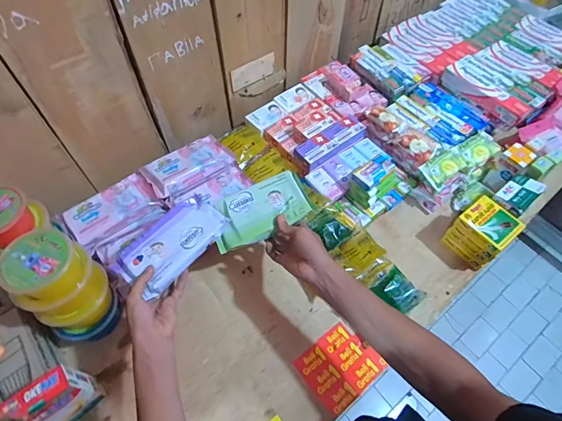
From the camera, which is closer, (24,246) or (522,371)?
(24,246)

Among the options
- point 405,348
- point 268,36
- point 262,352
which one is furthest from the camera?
point 268,36

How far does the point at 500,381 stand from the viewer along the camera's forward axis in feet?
4.62

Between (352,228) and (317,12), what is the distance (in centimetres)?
54.1

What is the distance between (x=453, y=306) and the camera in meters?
1.53

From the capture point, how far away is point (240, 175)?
2.656 feet

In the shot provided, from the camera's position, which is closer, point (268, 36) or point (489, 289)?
point (268, 36)

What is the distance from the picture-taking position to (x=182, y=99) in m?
0.84

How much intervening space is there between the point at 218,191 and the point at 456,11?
37.86 inches

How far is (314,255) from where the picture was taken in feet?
1.91

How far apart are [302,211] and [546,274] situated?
1.54 meters

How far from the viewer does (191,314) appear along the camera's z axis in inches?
28.11

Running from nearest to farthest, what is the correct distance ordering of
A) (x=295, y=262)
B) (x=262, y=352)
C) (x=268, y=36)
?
(x=295, y=262), (x=262, y=352), (x=268, y=36)

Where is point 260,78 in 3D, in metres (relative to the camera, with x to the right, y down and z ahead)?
(-0.051, -0.332, 0.920)

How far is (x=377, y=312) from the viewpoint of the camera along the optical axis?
1.715 feet

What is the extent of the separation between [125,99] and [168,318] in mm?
470

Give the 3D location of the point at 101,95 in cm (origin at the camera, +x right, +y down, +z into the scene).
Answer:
(-35.3, -22.6, 72.0)

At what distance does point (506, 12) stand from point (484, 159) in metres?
0.66

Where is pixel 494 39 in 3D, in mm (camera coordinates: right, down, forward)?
(632, -507, 1083)

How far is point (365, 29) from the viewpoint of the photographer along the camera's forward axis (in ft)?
3.46

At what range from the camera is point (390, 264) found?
0.74m

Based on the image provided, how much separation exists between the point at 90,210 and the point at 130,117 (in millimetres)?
226
